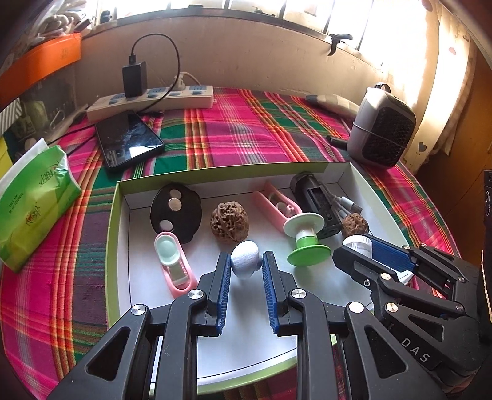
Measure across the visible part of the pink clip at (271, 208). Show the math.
Real span ≈ 2.5 cm
Edge pixels: (265, 216), (284, 195)
Span in pixels = √((284 − 265)² + (216 − 195)²) = 28 px
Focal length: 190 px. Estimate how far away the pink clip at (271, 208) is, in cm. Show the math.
Distance from the camera = focal length × real span / span in pixels = 190 × 2.5 / 28 = 17.0 cm
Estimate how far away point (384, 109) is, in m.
0.189
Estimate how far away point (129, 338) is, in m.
0.047
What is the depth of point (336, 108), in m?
0.385
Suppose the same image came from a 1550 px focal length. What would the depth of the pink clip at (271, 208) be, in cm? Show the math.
Distance from the camera = focal length × real span / span in pixels = 1550 × 2.5 / 28 = 138.4 cm
